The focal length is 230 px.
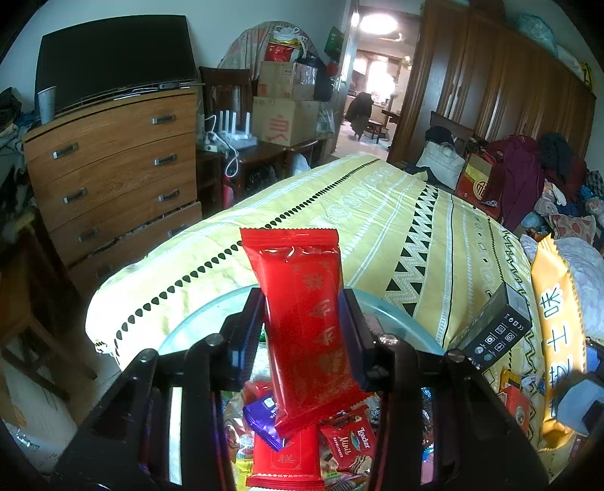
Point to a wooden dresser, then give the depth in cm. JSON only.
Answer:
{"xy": [113, 170], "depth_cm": 64.3}

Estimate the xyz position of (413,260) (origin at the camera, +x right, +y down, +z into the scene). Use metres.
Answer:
(0.308, 0.054, 0.563)

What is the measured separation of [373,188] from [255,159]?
69.8 centimetres

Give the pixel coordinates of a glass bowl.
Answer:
(196, 321)

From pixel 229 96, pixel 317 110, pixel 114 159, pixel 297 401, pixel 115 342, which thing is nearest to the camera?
pixel 297 401

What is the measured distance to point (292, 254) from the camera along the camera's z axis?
0.116m

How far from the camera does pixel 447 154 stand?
54.39 inches

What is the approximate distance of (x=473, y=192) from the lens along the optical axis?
1.316m

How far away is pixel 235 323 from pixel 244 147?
4.532 ft

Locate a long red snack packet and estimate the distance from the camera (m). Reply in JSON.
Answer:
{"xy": [302, 302], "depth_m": 0.109}

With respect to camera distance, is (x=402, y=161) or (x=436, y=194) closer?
(x=436, y=194)

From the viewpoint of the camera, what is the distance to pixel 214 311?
22.5cm

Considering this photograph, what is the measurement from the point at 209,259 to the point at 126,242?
2.311 ft

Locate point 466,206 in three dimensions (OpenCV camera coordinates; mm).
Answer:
(914, -182, 1006)

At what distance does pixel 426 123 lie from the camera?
62.72 inches

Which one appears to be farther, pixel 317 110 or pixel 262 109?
pixel 317 110

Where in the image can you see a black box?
(495, 332)

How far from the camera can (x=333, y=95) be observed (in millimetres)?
1805

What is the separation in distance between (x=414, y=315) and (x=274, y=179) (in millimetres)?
1257

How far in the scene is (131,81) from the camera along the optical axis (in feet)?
2.019

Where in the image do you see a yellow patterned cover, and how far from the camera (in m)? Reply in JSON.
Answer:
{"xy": [378, 212], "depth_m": 0.716}

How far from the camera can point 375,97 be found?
3.803 m
